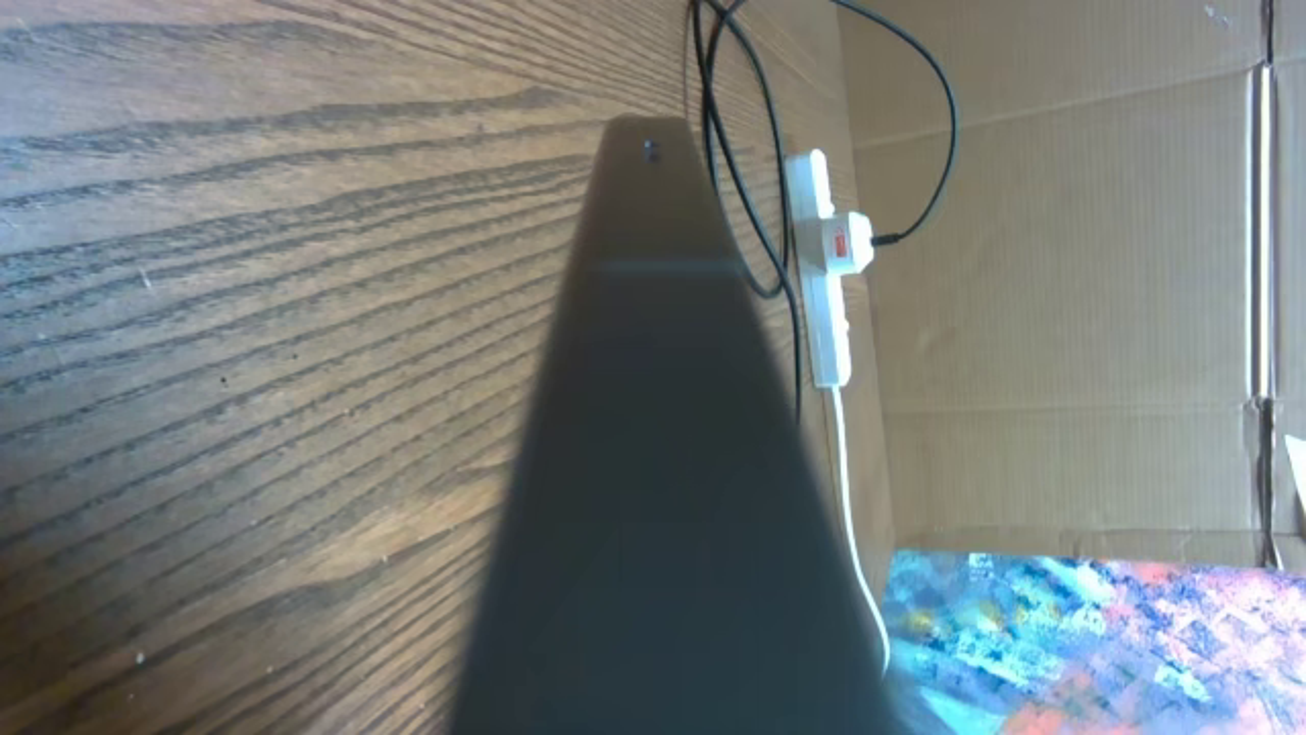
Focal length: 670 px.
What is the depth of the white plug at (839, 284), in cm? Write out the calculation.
Physical span ≈ 19.3 cm
Edge pixels: (822, 151), (850, 365)
Apparent span = √((850 − 822)² + (365 − 151)²) = 216 px
Distance from the camera = focal length × physical span ÷ apparent span = 670 × 19.3 ÷ 216 = 59.9 cm
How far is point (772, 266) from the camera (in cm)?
49.9
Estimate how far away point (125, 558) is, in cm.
11.7
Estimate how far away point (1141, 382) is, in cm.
83.3
